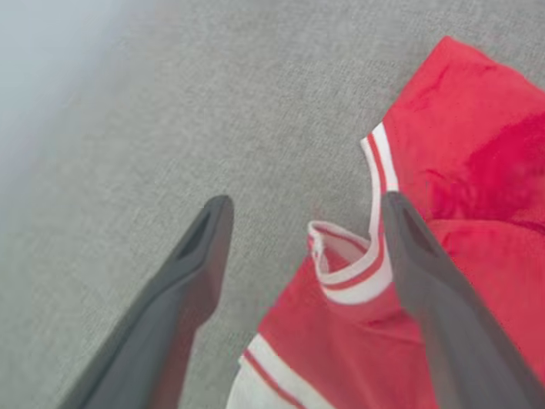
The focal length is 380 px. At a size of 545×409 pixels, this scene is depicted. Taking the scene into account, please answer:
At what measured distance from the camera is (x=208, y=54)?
0.859 ft

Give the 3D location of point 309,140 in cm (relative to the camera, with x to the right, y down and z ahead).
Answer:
(2.2, -3.8, 22.0)

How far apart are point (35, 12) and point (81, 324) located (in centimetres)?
30.5

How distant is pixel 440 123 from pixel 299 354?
132 mm

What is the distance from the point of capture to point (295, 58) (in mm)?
238

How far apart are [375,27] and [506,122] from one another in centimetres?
10.9

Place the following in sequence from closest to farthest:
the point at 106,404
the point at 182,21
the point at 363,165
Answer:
the point at 106,404 < the point at 363,165 < the point at 182,21

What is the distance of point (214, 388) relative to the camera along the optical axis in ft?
0.664

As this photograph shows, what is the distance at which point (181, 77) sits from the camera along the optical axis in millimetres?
265

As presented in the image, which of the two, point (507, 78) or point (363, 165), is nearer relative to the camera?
point (507, 78)

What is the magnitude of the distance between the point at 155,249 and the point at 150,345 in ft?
0.561

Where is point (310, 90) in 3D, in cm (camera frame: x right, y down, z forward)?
(2.3, -7.1, 22.8)

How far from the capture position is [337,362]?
177 millimetres

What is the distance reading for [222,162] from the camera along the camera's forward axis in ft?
0.770

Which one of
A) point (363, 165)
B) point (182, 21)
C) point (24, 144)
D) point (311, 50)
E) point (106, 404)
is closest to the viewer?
point (106, 404)

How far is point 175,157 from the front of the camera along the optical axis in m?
0.247

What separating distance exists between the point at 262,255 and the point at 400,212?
131 millimetres

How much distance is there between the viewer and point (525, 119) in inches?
6.35

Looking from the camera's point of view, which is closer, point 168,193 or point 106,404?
point 106,404

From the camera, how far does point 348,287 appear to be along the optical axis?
0.501 ft

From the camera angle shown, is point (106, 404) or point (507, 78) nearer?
point (106, 404)

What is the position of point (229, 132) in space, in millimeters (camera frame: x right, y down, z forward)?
(-27, -45, 239)
